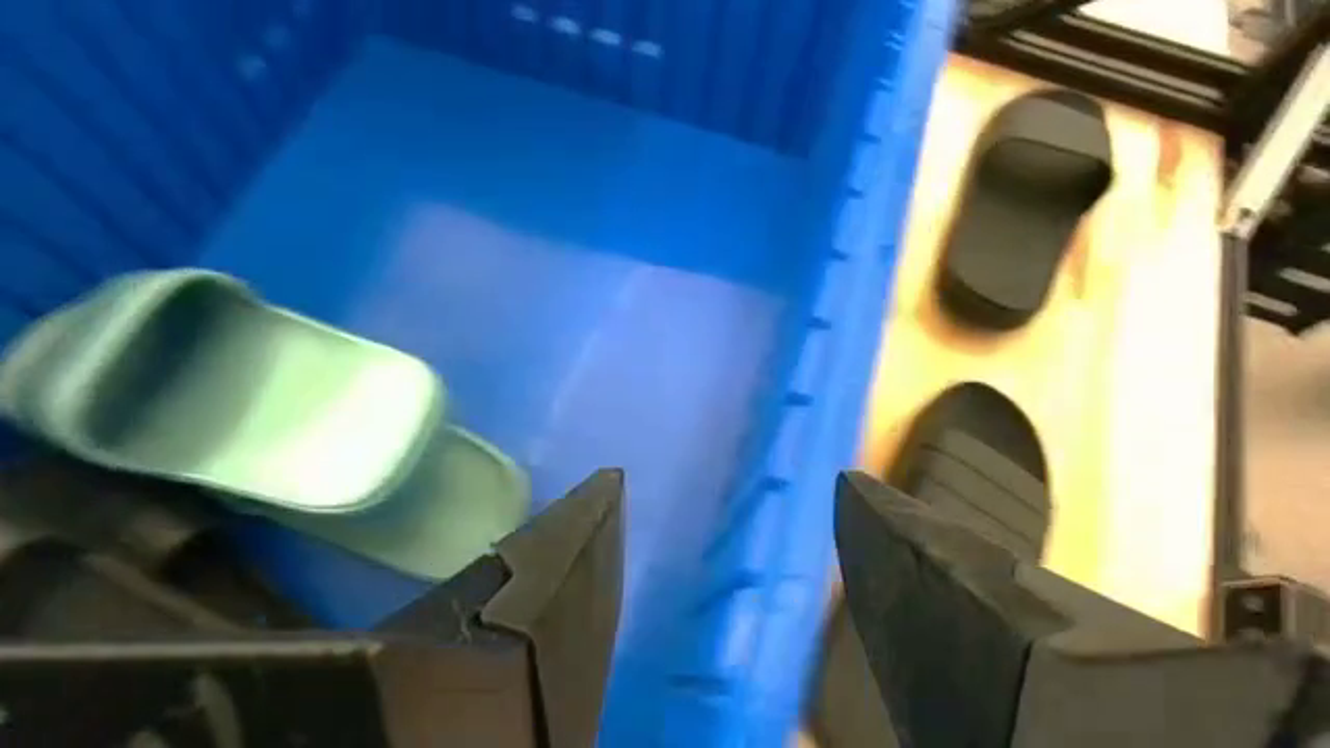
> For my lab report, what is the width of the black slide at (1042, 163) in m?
0.086 metres
